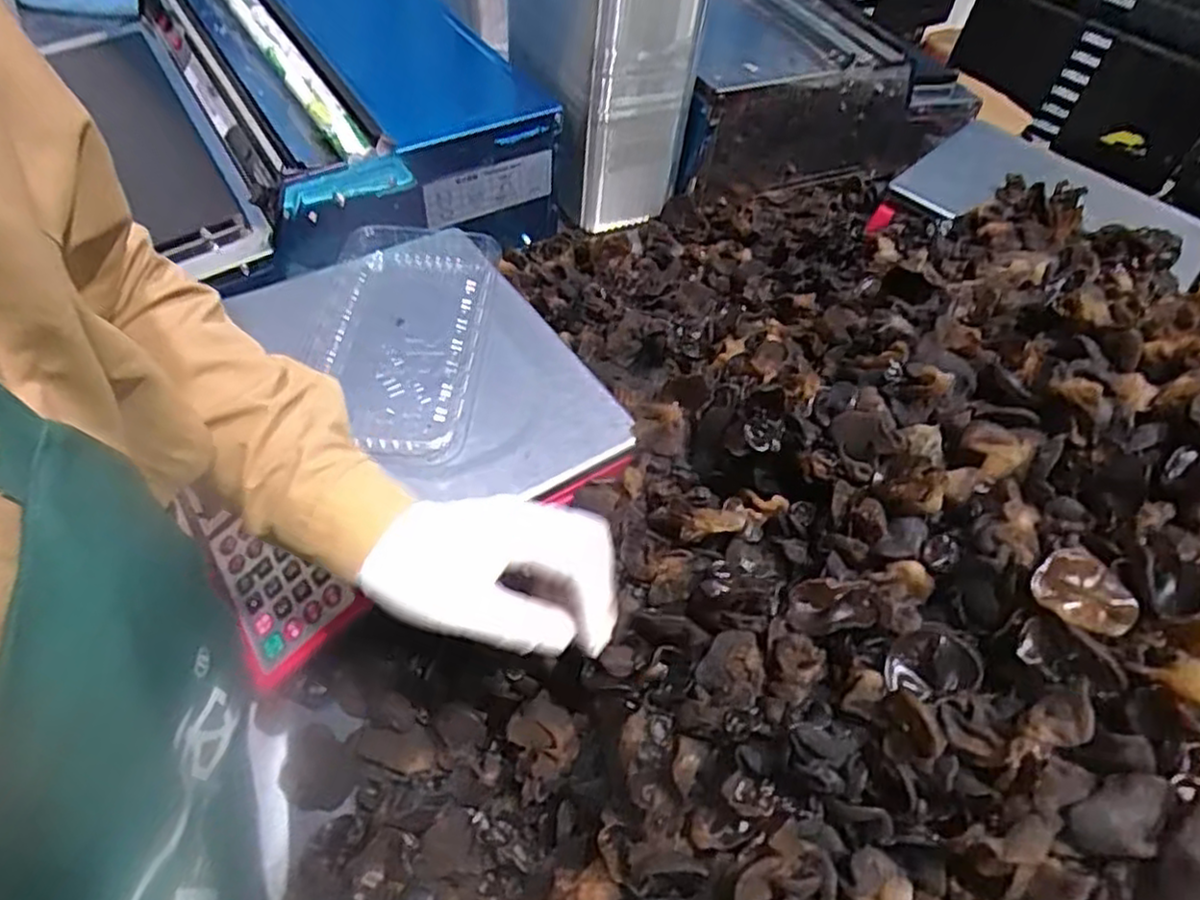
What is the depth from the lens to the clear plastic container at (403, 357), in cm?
56.8
